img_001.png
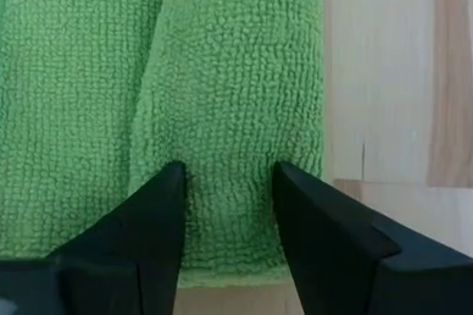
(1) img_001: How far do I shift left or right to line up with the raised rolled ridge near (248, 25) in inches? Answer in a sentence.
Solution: The horizontal offset in the image from the tool tip to the raised rolled ridge near (248, 25) is 0.2 inches to the right.
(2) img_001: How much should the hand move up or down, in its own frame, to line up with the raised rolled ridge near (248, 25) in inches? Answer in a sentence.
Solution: The end-effector-frame vertical offset from the gripper line to the raised rolled ridge near (248, 25) comes out to 1.6 inches up.
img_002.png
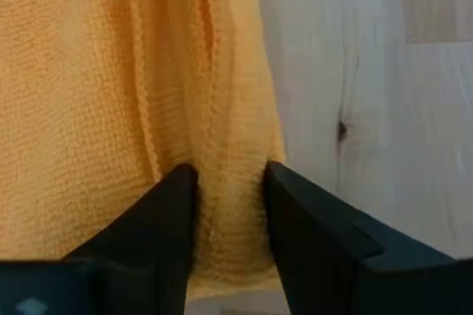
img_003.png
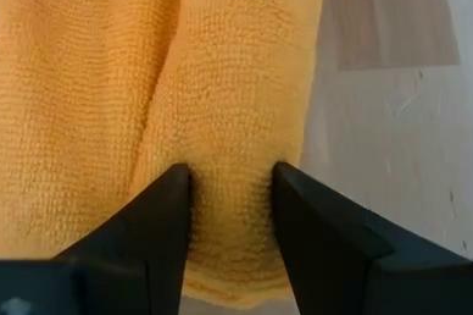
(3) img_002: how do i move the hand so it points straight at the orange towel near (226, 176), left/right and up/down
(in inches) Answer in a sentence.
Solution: The in-plane displacement between the gripper axis and the orange towel near (226, 176) amounts to 0.0 inches to the left and 0.3 inches up.
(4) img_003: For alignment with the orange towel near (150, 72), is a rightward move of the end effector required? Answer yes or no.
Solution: no
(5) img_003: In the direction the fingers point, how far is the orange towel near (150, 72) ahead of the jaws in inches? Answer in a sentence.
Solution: The forward distance from the fingertips along the gripper's pointing direction to the orange towel near (150, 72) is 0.8 inches.
